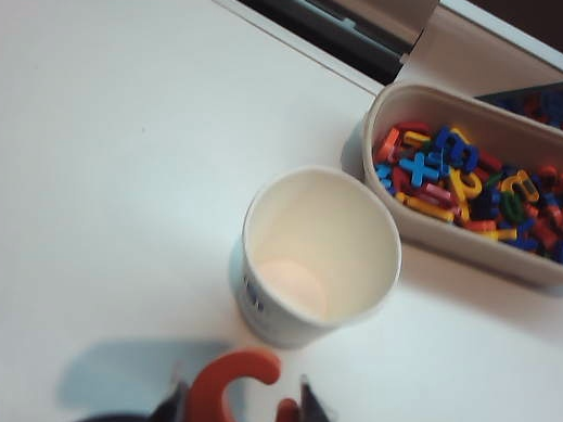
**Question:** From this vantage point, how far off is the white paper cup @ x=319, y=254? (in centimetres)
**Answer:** Approx. 28.2 cm.

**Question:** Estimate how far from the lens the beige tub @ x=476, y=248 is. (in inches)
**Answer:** Approx. 11.8 in.

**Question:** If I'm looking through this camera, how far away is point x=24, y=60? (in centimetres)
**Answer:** Approx. 33.5 cm.

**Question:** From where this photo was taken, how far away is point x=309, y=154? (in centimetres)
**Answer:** Approx. 35.1 cm.

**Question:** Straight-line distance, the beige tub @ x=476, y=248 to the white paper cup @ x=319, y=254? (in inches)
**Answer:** Approx. 3.9 in.

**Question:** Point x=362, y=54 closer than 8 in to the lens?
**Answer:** No.

